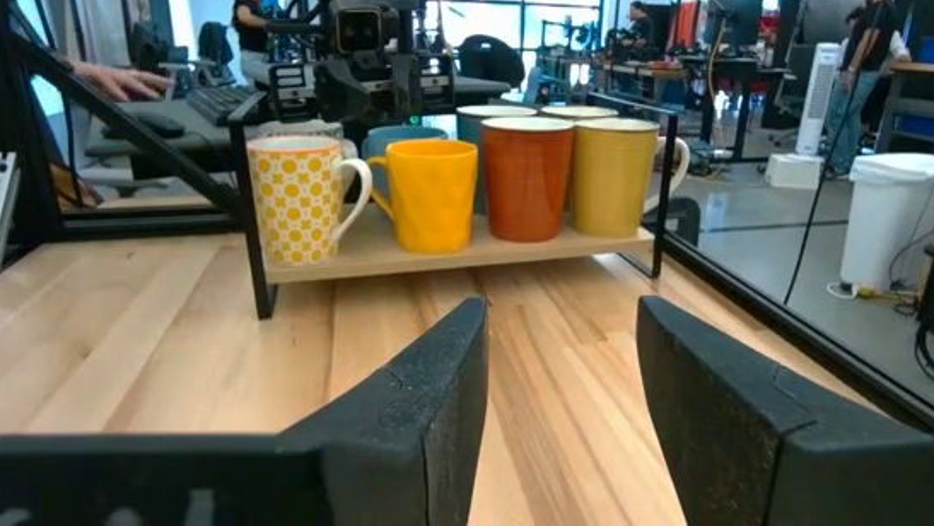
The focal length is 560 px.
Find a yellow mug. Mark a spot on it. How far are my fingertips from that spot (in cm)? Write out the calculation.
Where the fingertips would meet: pixel (571, 316), depth ~ 10.9 cm
Yellow mug: pixel (431, 166), depth ~ 50.3 cm
Forward = object depth - fingertip depth = 50.3 - 10.9 = 39.4 cm
Right of the fingertips ~ -8.8 cm
Down from the fingertips ~ -6.8 cm
Distance = sqrt(forward**2 + right**2 + down**2) = sqrt(39.4**2 + (-8.8)**2 + (-6.8)**2) = 40.9 cm
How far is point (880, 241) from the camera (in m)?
2.54
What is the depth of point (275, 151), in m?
0.45
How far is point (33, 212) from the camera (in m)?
0.63
